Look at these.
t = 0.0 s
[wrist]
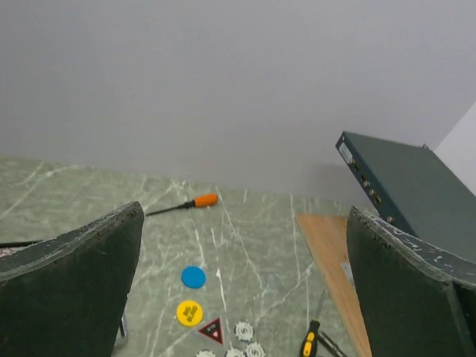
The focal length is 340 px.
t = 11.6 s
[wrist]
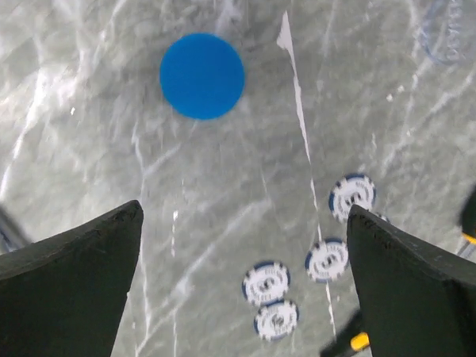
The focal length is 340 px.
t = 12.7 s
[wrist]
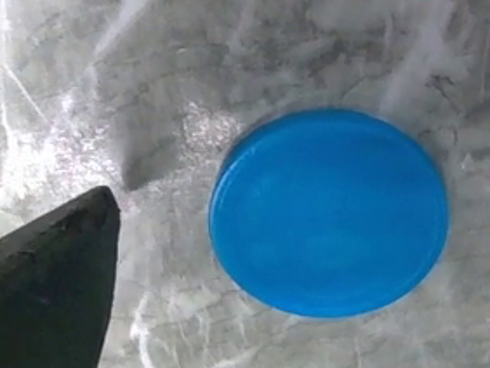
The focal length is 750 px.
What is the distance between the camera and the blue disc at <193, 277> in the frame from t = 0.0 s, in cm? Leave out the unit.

70.2

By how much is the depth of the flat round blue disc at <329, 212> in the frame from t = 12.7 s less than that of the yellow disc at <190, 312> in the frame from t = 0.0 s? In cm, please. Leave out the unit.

48.3

